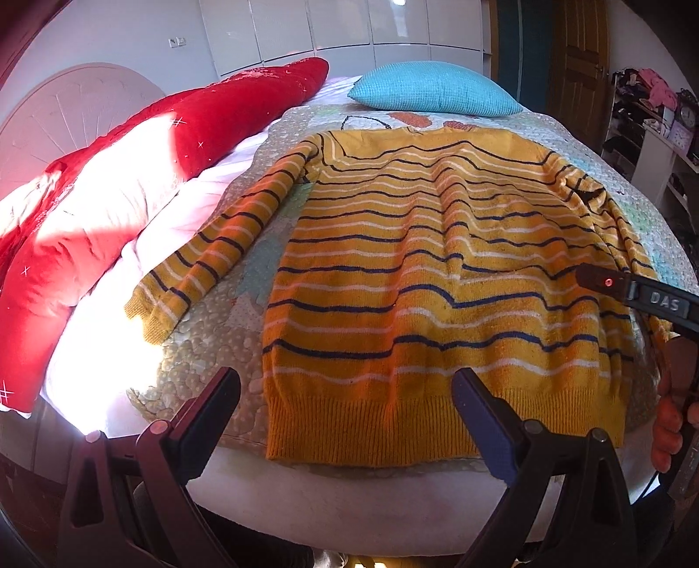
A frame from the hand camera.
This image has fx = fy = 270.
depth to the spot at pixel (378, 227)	26 centimetres
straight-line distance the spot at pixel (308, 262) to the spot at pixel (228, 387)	16 centimetres
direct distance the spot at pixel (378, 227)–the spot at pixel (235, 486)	26 centimetres
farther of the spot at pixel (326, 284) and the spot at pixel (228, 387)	the spot at pixel (326, 284)
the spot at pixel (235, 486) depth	14 centimetres
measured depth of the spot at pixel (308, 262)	25 centimetres
